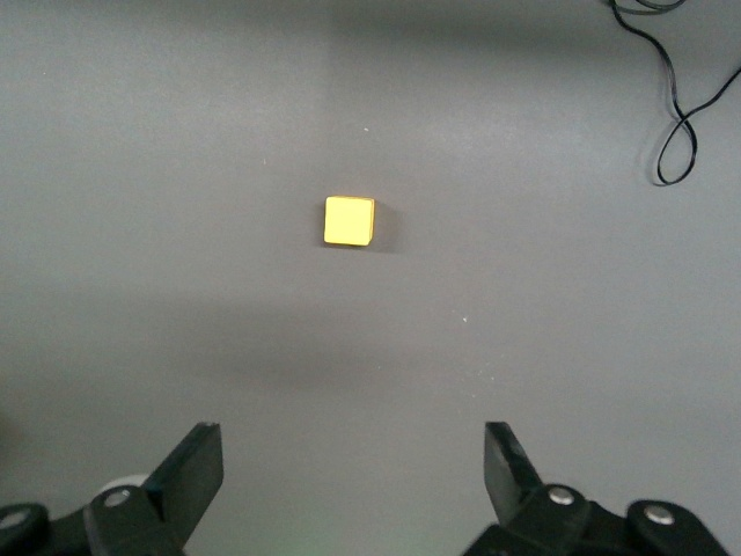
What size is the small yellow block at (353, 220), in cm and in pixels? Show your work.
True size ≈ 5.2 cm
Edges: (326, 219), (373, 222)
Size in the image = √((373 − 326)² + (222 − 219)²) = 47 px
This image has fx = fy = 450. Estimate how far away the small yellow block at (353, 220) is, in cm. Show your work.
Distance = focal length × true size / size in the image = 450 × 5.2 / 47 = 49.8 cm
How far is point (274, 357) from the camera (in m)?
0.583
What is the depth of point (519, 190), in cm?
52.1
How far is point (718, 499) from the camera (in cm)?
57.3
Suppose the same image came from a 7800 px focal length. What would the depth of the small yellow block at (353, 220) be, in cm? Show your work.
Distance = focal length × true size / size in the image = 7800 × 5.2 / 47 = 863.0 cm
